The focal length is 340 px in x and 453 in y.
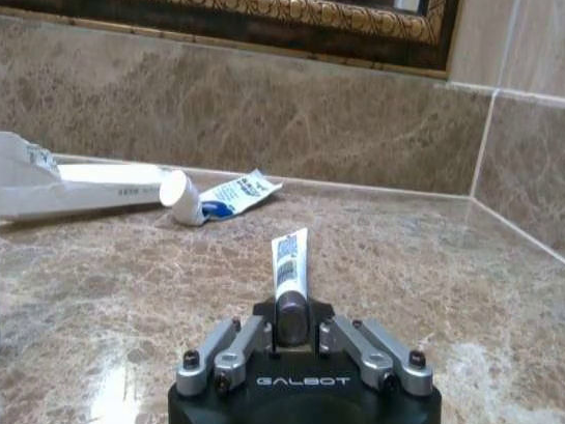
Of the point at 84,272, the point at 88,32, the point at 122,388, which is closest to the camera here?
the point at 122,388

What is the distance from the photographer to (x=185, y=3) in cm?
38.6

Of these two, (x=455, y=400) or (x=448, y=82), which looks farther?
(x=448, y=82)

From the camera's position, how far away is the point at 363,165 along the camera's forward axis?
47.5 cm

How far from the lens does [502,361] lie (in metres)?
0.227

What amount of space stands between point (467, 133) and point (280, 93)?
27.3 cm

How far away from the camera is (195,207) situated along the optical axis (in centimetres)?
31.9

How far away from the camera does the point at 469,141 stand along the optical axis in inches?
19.21

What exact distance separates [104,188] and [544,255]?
465 millimetres

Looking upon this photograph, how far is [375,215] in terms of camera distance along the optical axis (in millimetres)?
404

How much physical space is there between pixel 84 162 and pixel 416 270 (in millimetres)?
410

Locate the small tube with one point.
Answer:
(289, 260)

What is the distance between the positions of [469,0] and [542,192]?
21.0cm

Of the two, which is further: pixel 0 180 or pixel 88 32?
pixel 88 32

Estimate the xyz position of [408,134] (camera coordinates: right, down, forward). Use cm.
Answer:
(17.6, -8.2, 47.3)

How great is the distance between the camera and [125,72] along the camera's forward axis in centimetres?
41.0

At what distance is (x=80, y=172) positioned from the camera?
329 mm

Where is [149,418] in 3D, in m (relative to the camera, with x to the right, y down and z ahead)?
(-0.065, 0.075, 0.162)
